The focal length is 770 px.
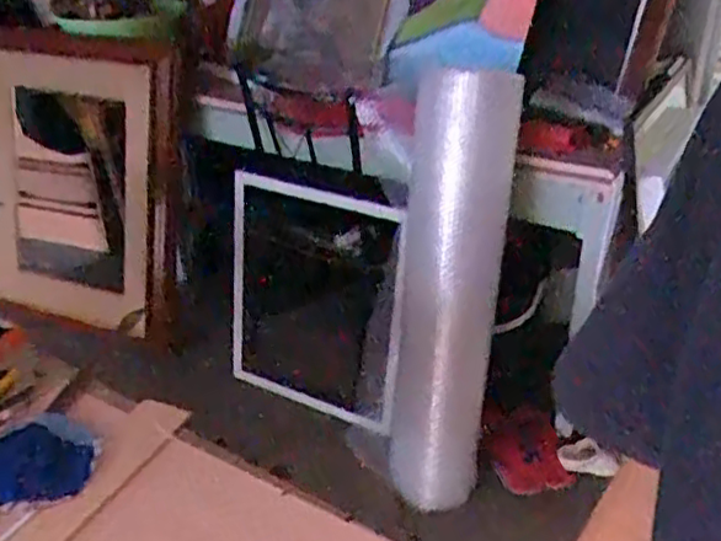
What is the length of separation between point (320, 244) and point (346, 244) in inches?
2.87

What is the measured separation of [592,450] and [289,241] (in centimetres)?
92.6

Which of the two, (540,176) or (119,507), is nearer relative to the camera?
(119,507)

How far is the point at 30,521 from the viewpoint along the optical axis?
843 millimetres

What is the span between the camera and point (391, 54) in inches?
82.33

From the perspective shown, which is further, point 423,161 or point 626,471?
point 423,161

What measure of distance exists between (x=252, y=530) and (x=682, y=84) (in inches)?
66.52

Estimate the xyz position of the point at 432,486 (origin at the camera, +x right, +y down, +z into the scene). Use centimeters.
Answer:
(16.1, 48.2, 172.2)

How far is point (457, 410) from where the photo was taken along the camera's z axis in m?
1.764

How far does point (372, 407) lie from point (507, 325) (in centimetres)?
40.1

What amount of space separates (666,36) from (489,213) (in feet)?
2.380

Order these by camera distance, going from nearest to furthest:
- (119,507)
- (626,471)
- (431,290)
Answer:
(626,471), (119,507), (431,290)

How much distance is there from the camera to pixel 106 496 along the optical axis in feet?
2.871

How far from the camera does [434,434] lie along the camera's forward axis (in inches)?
68.50

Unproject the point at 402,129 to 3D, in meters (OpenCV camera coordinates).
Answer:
(0.102, -0.337, 1.846)

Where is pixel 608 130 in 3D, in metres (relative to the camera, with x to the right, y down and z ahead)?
(0.580, -0.327, 1.805)

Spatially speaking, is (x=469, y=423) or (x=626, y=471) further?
(x=469, y=423)

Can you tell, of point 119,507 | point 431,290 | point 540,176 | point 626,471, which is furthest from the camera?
point 431,290

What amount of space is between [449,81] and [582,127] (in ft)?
1.185

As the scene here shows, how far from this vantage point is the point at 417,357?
1953 millimetres

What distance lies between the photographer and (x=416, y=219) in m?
1.818

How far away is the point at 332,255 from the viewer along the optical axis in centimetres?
210.5

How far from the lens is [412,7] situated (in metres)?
2.277
